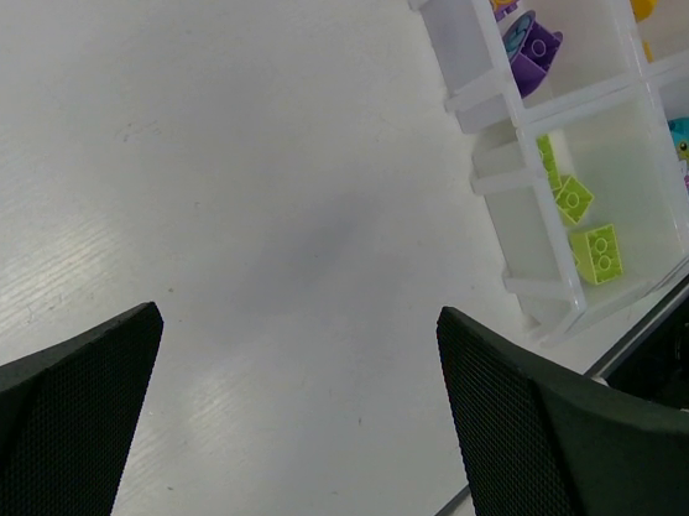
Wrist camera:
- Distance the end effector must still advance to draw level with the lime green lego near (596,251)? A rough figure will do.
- 19cm forward.
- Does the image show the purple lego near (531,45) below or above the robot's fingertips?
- The purple lego near (531,45) appears above the robot's fingertips in the image.
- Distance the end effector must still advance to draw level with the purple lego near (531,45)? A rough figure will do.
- 29cm forward.
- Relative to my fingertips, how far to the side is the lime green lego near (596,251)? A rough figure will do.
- Something like 25cm right.
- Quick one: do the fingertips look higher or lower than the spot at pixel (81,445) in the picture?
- In the picture, the fingertips appear higher than the spot at pixel (81,445).
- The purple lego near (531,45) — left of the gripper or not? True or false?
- False.
